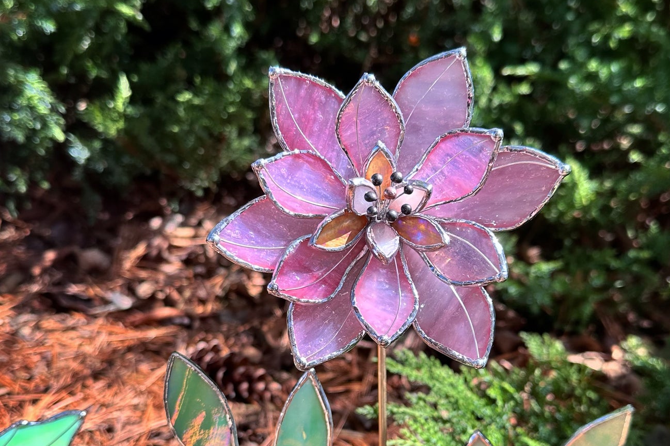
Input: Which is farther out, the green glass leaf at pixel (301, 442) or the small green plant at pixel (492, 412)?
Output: The small green plant.
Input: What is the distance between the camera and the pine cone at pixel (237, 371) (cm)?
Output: 51.3 cm.
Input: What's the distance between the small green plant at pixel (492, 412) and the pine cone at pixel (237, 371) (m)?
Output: 0.152 m.
